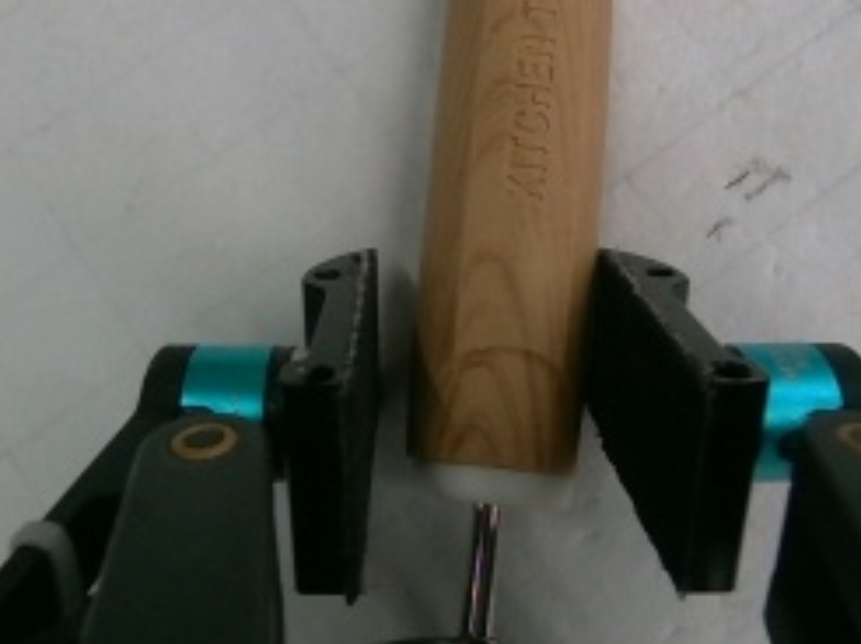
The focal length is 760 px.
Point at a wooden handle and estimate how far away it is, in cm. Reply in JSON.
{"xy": [526, 64], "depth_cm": 9.6}
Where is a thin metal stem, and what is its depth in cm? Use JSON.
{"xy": [488, 516], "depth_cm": 9.9}
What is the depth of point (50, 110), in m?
0.118
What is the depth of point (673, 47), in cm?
11.8
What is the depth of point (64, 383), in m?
0.110
